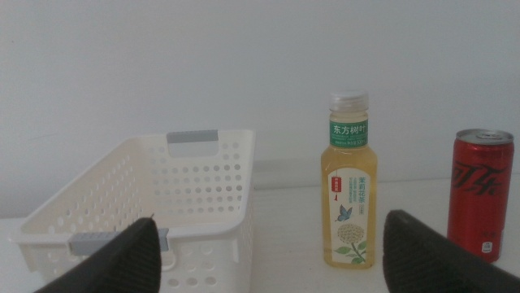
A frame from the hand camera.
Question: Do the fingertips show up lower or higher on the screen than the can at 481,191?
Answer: The fingertips are lower in the picture.

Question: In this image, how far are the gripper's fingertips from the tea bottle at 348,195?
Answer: Close to 0.285m.

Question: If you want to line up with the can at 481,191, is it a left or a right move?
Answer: Confirmed: right.

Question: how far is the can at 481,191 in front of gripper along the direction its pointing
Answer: Roughly 0.229m ahead of the tips.

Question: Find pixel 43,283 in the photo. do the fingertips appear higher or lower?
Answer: In the photo, the fingertips appear higher than pixel 43,283.

